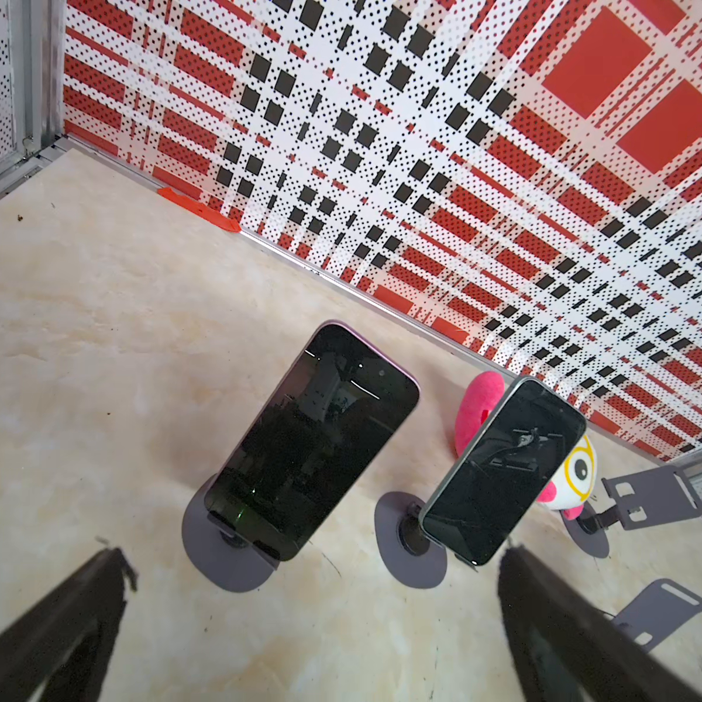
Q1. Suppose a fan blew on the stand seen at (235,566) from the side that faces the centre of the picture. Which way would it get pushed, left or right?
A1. left

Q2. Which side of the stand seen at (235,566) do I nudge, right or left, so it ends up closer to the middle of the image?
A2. left

